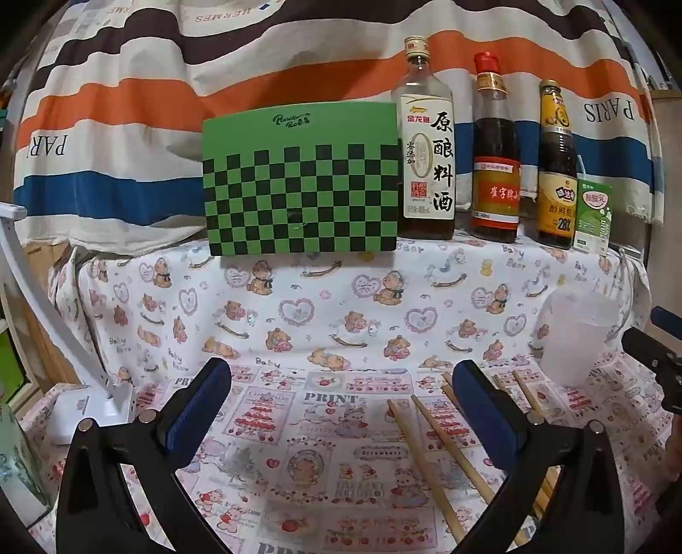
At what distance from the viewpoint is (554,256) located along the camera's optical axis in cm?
23.7

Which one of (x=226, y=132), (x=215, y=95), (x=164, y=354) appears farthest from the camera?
(x=164, y=354)

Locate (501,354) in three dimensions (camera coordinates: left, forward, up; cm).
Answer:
(-21.0, 28.2, -9.1)

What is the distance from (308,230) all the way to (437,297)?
5.79 inches

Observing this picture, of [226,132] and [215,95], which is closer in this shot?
[226,132]

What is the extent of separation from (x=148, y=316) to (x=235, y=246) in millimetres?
181

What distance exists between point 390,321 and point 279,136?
20.7cm

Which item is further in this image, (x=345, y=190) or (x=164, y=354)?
(x=164, y=354)

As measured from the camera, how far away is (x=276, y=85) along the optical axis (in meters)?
0.235

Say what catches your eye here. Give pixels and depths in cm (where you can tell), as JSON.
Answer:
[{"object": "chopsticks", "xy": [421, 460], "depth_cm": 16.5}, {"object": "cup", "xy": [576, 337]}, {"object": "green checkered box", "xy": [303, 179], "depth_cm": 20.0}]

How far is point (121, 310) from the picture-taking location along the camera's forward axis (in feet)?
0.905

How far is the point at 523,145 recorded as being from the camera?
0.818 feet

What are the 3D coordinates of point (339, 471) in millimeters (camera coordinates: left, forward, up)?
(0, 161, -141)

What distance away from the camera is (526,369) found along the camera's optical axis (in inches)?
10.04

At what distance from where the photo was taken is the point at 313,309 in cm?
26.3

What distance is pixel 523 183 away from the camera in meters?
0.271

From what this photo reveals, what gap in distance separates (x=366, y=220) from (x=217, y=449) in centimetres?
23.3

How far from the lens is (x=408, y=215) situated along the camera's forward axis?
262 millimetres
